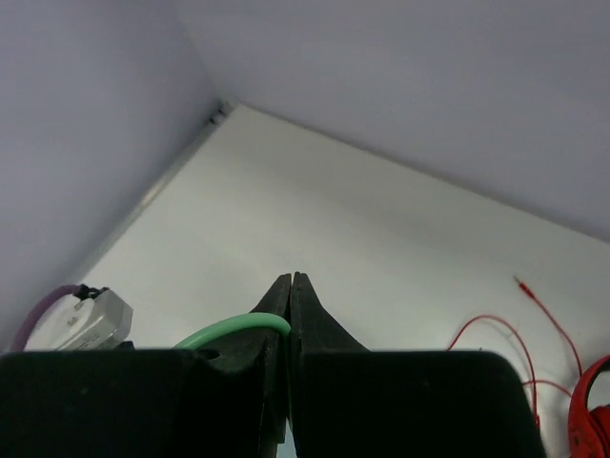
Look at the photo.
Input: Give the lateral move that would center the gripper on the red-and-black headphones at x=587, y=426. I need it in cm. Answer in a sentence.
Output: Relative to the jaws, the side-to-side position of the red-and-black headphones at x=587, y=426 is 29.5cm right.
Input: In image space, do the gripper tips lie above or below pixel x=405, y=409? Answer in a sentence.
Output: The gripper tips appear above pixel x=405, y=409 in the picture.
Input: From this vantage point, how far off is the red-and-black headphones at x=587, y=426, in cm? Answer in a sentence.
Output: The range from the camera to the red-and-black headphones at x=587, y=426 is 38.5cm.
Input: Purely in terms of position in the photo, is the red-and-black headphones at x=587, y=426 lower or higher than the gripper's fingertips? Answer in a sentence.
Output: The red-and-black headphones at x=587, y=426 is lower in the photo.
